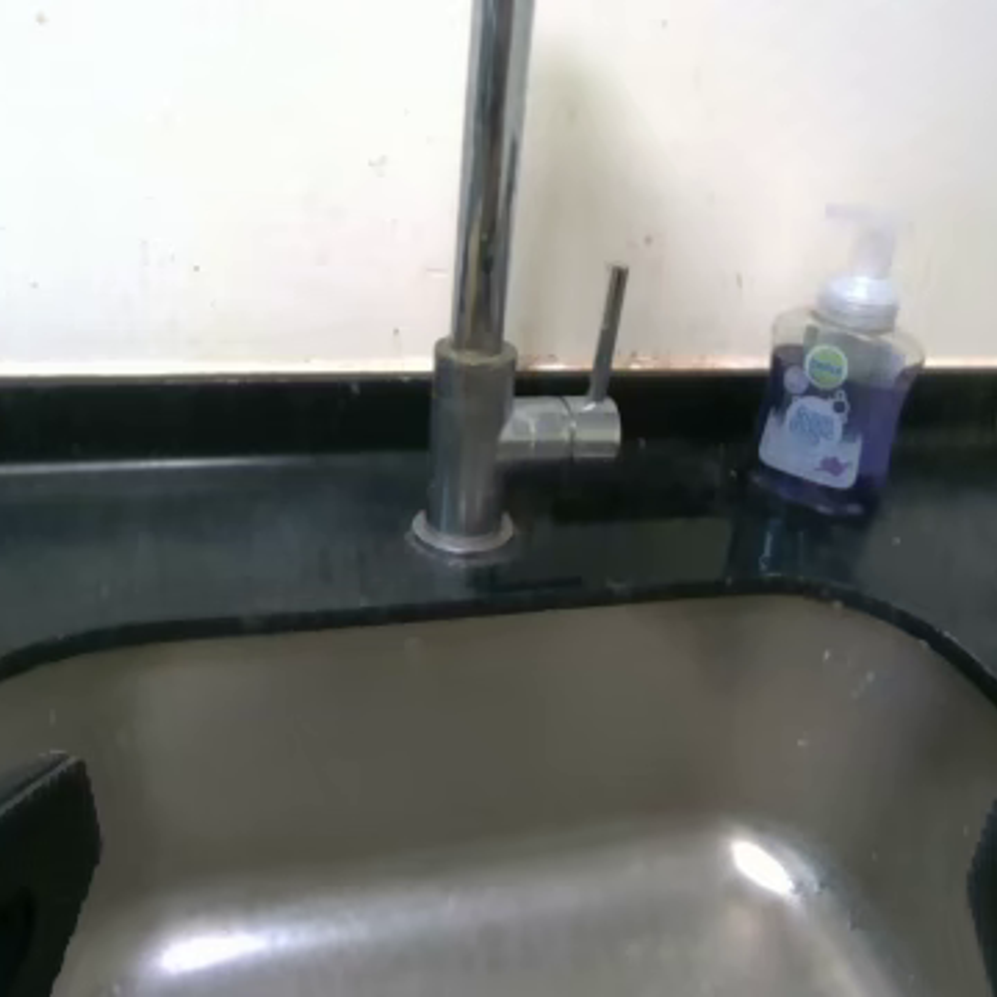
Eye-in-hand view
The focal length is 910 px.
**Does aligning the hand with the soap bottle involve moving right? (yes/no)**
yes

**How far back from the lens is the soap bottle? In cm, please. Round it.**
49 centimeters

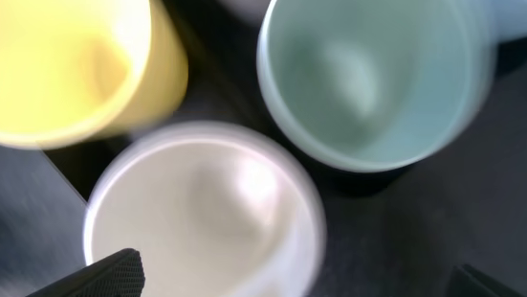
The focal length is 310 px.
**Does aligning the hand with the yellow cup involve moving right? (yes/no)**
no

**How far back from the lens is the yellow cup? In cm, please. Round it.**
17 centimeters

